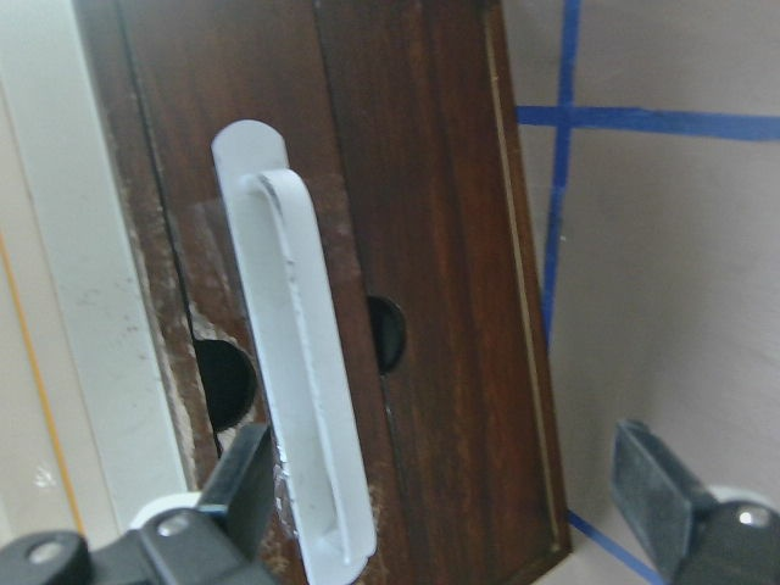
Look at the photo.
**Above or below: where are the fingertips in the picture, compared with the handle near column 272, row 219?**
The fingertips appear below the handle near column 272, row 219 in the picture.

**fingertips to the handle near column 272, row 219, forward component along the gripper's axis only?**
Approximately 7 centimetres.

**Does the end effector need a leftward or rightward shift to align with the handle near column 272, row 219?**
That's left.

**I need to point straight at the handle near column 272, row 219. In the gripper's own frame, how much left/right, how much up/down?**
Shift 6 centimetres left and 5 centimetres up.

